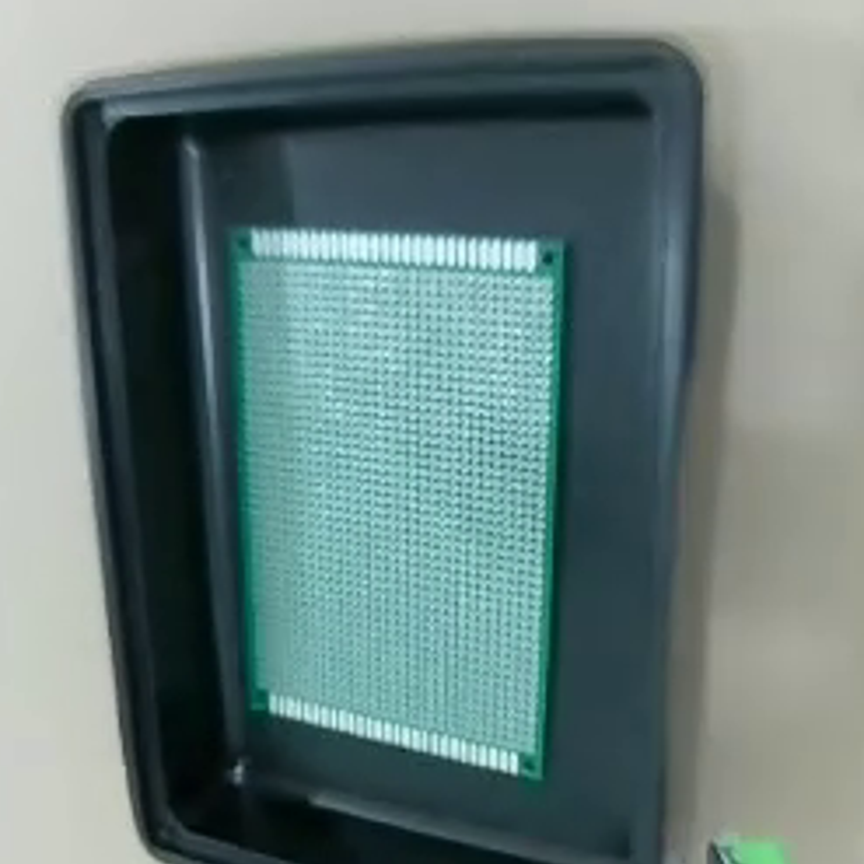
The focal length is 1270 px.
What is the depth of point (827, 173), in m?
0.218
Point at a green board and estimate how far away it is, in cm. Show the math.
Position in the image: (397, 498)
Edge pixels: (384, 742), (399, 232)
Span in pixels = sqrt((399 - 384)**2 + (742 - 232)**2) = 510 px
Real span ~ 12.0 cm
Depth = focal length * real span / span in pixels = 1270 * 12.0 / 510 = 29.9 cm
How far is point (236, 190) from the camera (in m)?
0.276
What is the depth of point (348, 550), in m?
0.292
